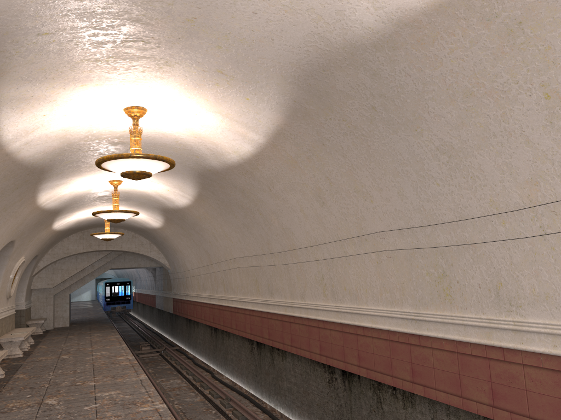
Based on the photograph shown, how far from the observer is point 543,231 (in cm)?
385

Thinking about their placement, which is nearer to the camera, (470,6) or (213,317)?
(470,6)

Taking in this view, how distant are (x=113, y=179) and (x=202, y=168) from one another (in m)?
2.98

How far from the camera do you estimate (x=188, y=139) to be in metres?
7.58

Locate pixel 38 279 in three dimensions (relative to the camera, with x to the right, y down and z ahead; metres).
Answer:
(-9.64, 2.78, 19.37)

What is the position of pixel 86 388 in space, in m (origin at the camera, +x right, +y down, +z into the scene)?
(-3.26, 3.01, 8.18)

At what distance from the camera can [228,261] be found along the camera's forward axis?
40.2 feet

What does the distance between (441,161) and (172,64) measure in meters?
2.93

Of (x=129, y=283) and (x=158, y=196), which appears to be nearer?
(x=158, y=196)

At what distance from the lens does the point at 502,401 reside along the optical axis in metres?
4.38

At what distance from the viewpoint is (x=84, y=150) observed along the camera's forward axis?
7.97 meters

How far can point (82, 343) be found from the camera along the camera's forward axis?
47.6 ft

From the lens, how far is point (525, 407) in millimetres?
4149

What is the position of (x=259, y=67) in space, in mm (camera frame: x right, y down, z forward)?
(-216, -1460, 4970)

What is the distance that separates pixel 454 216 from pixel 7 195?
23.1 ft

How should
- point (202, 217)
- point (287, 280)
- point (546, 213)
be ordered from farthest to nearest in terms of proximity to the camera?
point (202, 217) > point (287, 280) > point (546, 213)

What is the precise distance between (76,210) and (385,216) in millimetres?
10756

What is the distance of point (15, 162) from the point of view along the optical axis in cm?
684

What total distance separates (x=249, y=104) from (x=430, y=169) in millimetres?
2327

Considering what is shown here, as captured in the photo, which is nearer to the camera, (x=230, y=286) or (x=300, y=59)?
(x=300, y=59)

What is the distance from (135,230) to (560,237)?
1755 centimetres

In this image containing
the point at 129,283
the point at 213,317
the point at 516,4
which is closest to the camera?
the point at 516,4

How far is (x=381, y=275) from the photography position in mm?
6078
